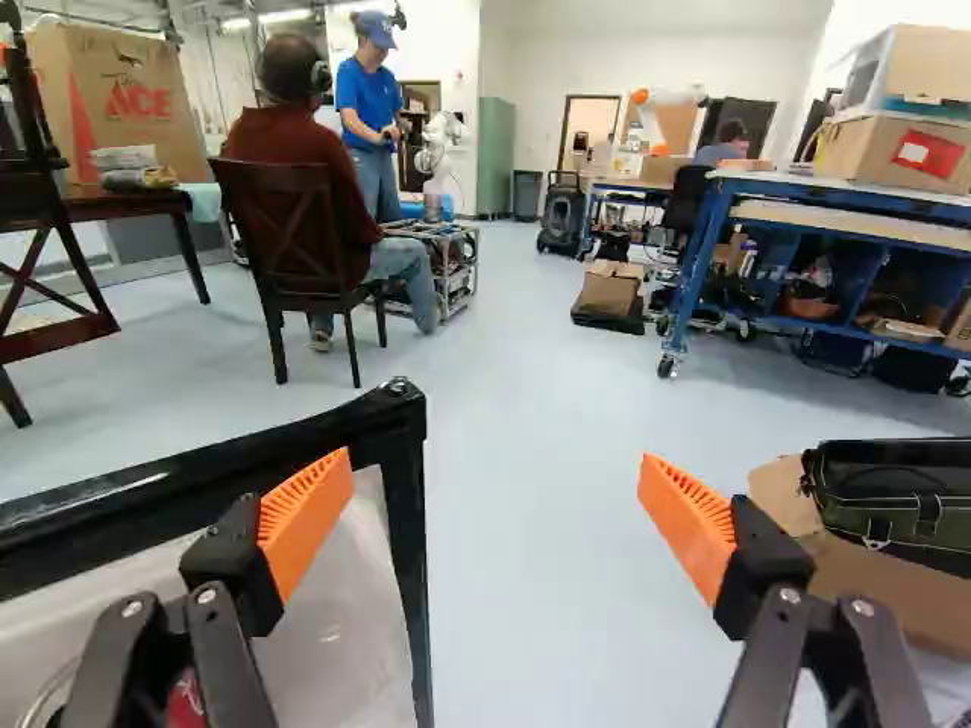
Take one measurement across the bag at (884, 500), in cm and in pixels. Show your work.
Real size ≈ 26.2 cm
Edges: (884, 439), (884, 551)
Apparent size = 551 - 439 = 112 px
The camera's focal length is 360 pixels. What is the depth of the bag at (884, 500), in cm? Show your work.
Distance from the camera = focal length * real size / apparent size = 360 * 26.2 / 112 = 84.2 cm
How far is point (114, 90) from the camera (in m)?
1.457
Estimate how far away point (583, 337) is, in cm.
241.3
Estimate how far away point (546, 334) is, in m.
2.384
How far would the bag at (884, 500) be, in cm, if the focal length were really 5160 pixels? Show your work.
Distance from the camera = focal length * real size / apparent size = 5160 * 26.2 / 112 = 1207.1 cm
